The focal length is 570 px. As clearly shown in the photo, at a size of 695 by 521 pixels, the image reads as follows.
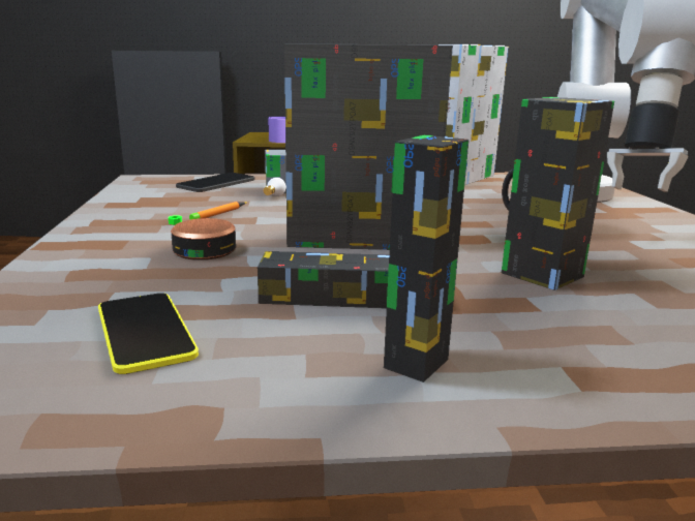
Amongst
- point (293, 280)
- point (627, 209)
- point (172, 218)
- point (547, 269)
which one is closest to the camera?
point (293, 280)

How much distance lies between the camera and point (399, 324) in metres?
0.47

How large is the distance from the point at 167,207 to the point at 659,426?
0.81m

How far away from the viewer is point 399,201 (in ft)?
1.44

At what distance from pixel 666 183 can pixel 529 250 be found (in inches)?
9.44

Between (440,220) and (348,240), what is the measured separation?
366 millimetres

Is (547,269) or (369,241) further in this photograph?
(369,241)

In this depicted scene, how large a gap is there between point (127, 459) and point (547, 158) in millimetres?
514

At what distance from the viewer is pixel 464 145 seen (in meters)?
0.44

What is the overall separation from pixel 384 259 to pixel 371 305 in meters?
0.05

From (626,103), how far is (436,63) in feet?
1.63

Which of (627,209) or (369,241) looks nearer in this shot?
(369,241)

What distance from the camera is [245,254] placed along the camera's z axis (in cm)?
76.0

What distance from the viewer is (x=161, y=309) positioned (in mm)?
570

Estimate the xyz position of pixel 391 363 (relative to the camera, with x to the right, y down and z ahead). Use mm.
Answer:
(37, 86, 484)

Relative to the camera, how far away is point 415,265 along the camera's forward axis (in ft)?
1.46

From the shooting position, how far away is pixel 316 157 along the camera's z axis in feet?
2.47

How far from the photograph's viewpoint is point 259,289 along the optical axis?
0.60 meters

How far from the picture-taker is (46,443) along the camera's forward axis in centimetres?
38.1

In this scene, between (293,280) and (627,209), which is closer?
(293,280)

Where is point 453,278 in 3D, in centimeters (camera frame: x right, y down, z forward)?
(8.7, 1.5, 47.8)

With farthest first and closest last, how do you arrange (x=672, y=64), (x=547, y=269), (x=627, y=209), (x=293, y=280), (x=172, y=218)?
(x=627, y=209) → (x=172, y=218) → (x=672, y=64) → (x=547, y=269) → (x=293, y=280)

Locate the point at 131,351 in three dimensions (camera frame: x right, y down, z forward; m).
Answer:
(-0.186, 0.079, 0.487)
